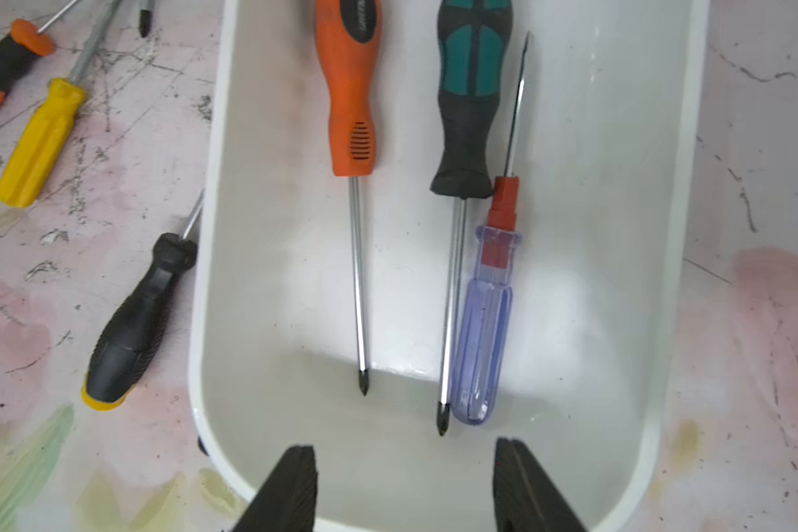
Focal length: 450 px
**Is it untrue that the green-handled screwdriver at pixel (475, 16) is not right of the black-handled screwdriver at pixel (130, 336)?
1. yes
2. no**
1

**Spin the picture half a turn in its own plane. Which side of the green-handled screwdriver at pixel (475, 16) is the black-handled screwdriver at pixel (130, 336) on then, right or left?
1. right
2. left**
1

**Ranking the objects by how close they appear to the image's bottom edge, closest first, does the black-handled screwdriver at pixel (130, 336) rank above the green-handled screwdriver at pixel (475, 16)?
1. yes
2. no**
1

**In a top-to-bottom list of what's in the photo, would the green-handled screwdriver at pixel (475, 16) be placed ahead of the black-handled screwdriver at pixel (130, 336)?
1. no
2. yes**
2

